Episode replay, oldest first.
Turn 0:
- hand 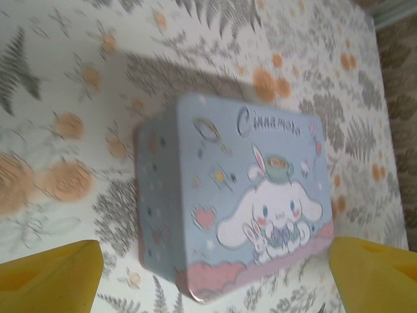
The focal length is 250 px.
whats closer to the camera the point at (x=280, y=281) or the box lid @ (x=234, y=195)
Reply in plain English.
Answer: Looking at the point at (x=280, y=281) and the box lid @ (x=234, y=195), what sits nearer the lens is the box lid @ (x=234, y=195).
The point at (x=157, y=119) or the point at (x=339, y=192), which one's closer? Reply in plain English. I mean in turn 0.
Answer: Looking at the point at (x=339, y=192) and the point at (x=157, y=119), what sits nearer the lens is the point at (x=157, y=119).
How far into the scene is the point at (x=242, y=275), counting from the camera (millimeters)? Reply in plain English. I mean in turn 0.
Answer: The range from the camera to the point at (x=242, y=275) is 168 millimeters.
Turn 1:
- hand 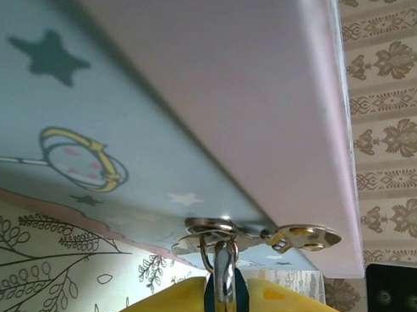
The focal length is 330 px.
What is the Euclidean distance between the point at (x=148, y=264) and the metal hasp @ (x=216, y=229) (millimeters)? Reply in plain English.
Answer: The real-world distance between the point at (x=148, y=264) and the metal hasp @ (x=216, y=229) is approximately 59 millimeters.
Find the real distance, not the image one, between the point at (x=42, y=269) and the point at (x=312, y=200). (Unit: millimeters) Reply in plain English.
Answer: distance from the point at (x=42, y=269) to the point at (x=312, y=200) is roughly 70 millimeters
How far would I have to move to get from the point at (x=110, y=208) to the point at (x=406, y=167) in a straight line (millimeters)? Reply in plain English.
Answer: A straight line from the point at (x=110, y=208) to the point at (x=406, y=167) would be 609 millimeters long.
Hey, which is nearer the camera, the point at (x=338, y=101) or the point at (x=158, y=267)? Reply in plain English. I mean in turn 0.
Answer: Of the point at (x=338, y=101) and the point at (x=158, y=267), nearest the camera position is the point at (x=158, y=267).
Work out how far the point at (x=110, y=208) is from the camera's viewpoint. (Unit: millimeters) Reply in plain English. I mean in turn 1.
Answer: The range from the camera to the point at (x=110, y=208) is 78 millimeters.
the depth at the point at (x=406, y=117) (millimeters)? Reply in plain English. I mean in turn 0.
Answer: Relative to the camera, the point at (x=406, y=117) sits at a depth of 640 millimeters.
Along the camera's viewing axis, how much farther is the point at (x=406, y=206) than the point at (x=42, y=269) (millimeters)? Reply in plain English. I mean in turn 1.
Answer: Compared with the point at (x=42, y=269), the point at (x=406, y=206) is farther from the lens by 472 millimeters.
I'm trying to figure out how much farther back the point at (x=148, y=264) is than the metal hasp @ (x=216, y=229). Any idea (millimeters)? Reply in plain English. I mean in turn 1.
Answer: Subtracting the depth of the metal hasp @ (x=216, y=229) from that of the point at (x=148, y=264) gives 48 millimeters.
